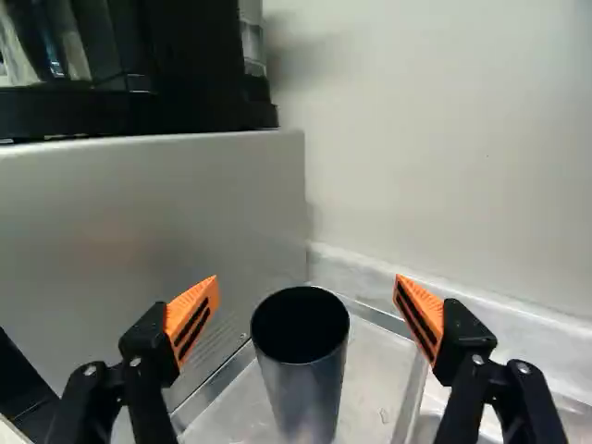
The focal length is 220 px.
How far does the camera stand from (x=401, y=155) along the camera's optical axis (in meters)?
0.34

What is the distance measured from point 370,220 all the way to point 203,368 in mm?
339

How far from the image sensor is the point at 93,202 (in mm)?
156

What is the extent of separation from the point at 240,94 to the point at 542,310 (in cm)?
49.6

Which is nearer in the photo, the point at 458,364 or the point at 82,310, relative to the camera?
the point at 458,364

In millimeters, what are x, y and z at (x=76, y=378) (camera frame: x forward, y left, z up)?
(95, 102, -66)

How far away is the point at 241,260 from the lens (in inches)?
11.16

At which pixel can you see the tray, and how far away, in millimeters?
(374, 398), 289 millimeters

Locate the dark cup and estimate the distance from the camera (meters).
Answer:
[303,388], 0.174 meters

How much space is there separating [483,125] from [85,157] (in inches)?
15.88

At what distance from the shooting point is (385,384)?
11.98 inches

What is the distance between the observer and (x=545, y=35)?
21.8cm

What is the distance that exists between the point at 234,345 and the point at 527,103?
18.69 inches

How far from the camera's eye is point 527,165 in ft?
0.87

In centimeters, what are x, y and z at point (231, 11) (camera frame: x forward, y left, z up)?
(24.0, 8.1, 24.3)

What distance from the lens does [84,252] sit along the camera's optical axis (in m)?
0.16

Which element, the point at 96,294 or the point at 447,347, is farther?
the point at 96,294

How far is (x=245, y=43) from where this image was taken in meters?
0.29
